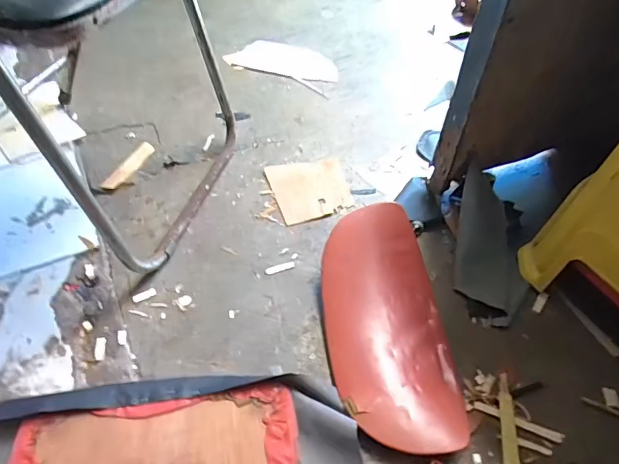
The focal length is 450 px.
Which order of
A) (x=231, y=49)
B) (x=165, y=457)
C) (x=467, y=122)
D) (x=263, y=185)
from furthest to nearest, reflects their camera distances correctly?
(x=231, y=49) > (x=263, y=185) > (x=467, y=122) > (x=165, y=457)

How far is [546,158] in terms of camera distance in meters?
0.92

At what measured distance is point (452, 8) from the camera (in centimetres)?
133.4

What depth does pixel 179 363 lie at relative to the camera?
670 mm

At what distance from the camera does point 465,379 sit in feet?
2.14

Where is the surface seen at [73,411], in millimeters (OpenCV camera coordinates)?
(-308, 234, 588)

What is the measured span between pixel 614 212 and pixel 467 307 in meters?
0.24

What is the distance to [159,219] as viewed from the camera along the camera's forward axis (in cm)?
84.8

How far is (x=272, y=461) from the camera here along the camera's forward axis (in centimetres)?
55.7

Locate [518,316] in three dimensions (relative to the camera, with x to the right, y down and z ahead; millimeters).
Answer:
(323, 131, 708)

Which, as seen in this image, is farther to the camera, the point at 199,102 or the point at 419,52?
the point at 419,52

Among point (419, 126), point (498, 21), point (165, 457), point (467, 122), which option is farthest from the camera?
point (419, 126)

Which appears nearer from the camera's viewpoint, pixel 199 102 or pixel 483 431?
pixel 483 431

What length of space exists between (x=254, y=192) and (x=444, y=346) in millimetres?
450

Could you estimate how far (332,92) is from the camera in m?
1.11

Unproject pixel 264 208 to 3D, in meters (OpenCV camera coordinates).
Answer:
(-0.086, -0.045, 0.863)

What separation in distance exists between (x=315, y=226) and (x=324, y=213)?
35mm

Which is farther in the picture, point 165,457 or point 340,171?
point 340,171

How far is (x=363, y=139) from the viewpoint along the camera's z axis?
0.98 meters

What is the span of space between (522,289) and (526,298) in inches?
0.63

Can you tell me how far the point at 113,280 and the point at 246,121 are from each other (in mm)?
456

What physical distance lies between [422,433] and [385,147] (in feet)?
1.88

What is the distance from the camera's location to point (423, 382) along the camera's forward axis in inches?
24.65
